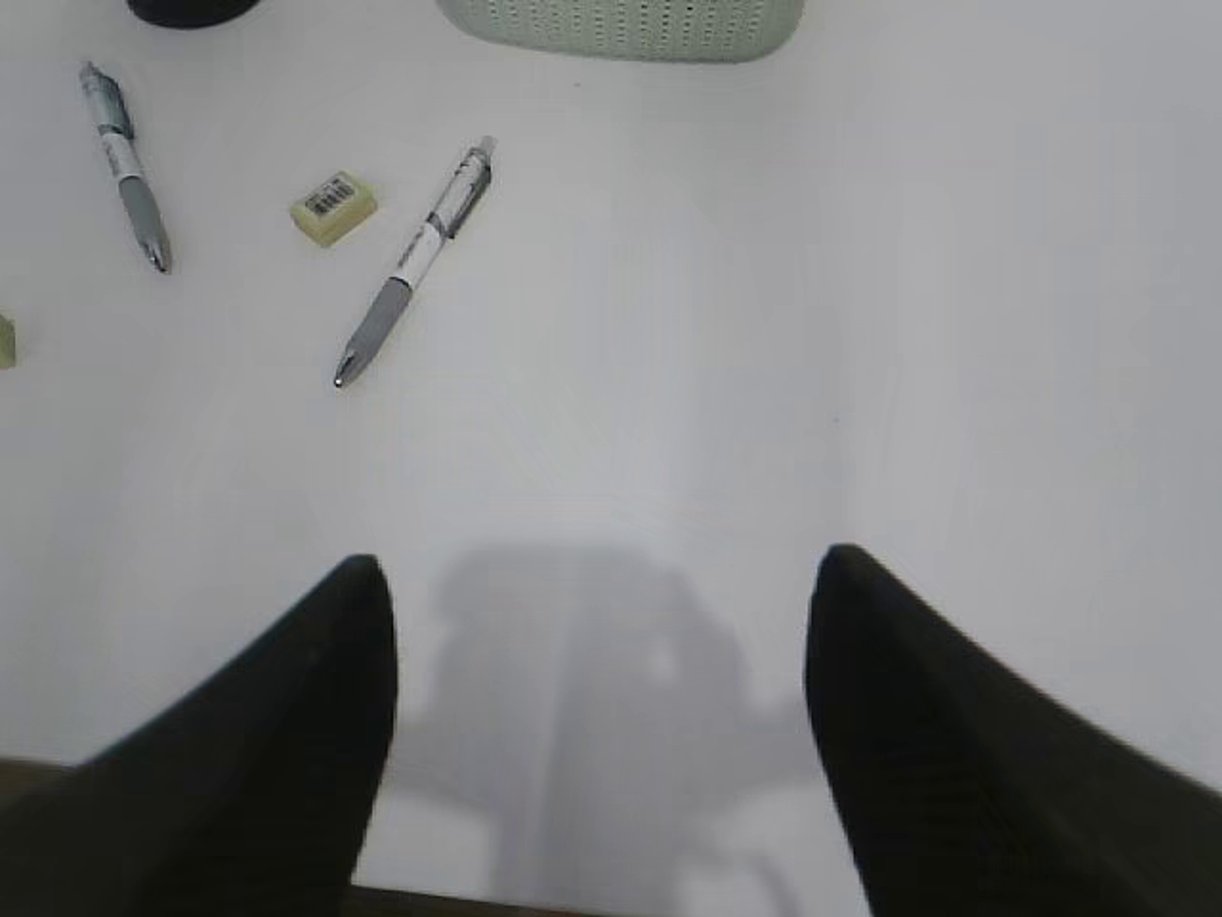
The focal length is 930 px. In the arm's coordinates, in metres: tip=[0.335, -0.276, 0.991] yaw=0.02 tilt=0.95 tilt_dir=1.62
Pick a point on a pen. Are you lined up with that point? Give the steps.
Pen: at (417, 258)
Spot straight below the gripper: (620, 830)
Offset right in the picture ≈ -0.083 m
Offset up in the picture ≈ 0.227 m
Picture right, in the arm's axes = (cos(yaw), sin(yaw)) = (cos(0.02), sin(0.02)) = (1.000, 0.020)
Picture up, in the arm's axes = (-sin(yaw), cos(yaw)) = (-0.020, 1.000)
Move = offset right * picture right + offset up * picture up = -0.083 * (1.000, 0.020) + 0.227 * (-0.020, 1.000) = (-0.088, 0.225) m
New position = tip + move = (0.335, -0.276) + (-0.088, 0.225) = (0.247, -0.051) m
Distance to move = sqrt((-0.088)^2 + 0.225^2) = 0.242 m
Lined up (within 0.02 m)? 0.242 >= 0.02, so no
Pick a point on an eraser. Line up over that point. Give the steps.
Eraser: at (329, 209)
Spot straight below the gripper: (620, 830)
Offset right in the picture ≈ -0.123 m
Offset up in the picture ≈ 0.253 m
Picture right, in the arm's axes = (cos(yaw), sin(yaw)) = (cos(0.02), sin(0.02)) = (1.000, 0.020)
Picture up, in the arm's axes = (-sin(yaw), cos(yaw)) = (-0.020, 1.000)
Move = offset right * picture right + offset up * picture up = -0.123 * (1.000, 0.020) + 0.253 * (-0.020, 1.000) = (-0.128, 0.251) m
New position = tip + move = (0.335, -0.276) + (-0.128, 0.251) = (0.207, -0.025) m
Distance to move = sqrt((-0.128)^2 + 0.251^2) = 0.282 m
Lined up to begin with (within 0.02 m)? 0.282 >= 0.02, so no
